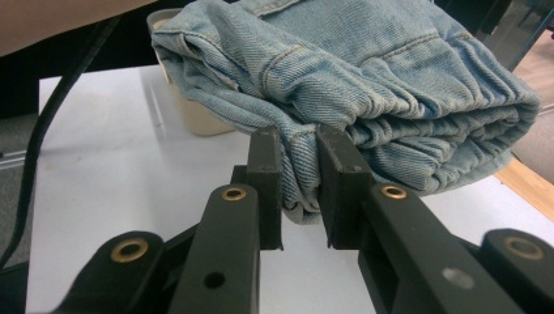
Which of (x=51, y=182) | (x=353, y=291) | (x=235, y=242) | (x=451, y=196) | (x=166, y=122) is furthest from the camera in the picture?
(x=166, y=122)

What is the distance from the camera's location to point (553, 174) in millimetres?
1441

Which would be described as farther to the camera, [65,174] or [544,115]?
[544,115]

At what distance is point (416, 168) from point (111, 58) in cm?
127.9

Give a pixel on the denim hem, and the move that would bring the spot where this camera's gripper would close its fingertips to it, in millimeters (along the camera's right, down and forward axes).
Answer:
[297, 177], offset (-1, 1, -9)

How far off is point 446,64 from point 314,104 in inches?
2.91

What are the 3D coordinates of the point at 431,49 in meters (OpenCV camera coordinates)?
(0.076, -0.053, 0.139)

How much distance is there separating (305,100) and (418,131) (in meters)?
0.056

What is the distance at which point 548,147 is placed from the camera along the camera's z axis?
1.610m

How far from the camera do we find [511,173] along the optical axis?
40.4 centimetres

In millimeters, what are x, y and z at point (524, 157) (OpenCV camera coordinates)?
(1341, 5, 1524)

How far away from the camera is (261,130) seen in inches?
4.28

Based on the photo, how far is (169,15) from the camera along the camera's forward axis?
15.96 inches

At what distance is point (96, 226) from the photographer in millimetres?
263

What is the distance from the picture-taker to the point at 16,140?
3.803ft

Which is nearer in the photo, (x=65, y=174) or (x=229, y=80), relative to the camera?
(x=229, y=80)

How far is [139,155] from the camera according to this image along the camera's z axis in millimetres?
329

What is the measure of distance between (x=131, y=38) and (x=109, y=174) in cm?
97.3

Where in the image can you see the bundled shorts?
[366, 79]
